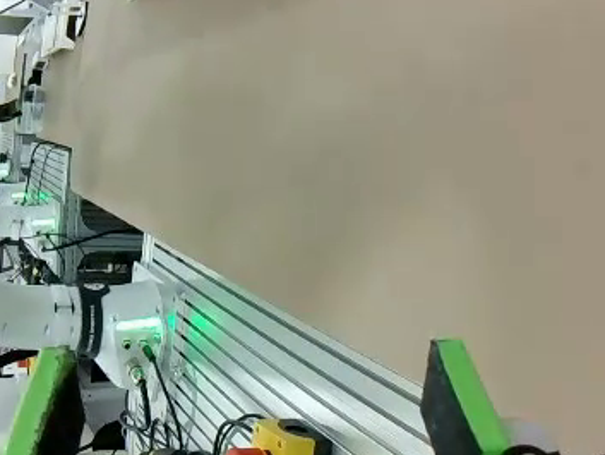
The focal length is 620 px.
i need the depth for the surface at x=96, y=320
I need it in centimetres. 99.5 cm
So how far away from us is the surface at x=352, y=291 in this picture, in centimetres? 39.8 cm
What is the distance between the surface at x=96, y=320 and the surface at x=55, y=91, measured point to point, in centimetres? 180.2 cm
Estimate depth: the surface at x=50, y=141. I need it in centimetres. 243.7 cm
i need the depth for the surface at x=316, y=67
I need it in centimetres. 44.5 cm
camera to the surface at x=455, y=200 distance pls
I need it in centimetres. 32.8 cm
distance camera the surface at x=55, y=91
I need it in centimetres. 247.8 cm
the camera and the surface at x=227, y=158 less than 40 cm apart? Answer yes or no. no
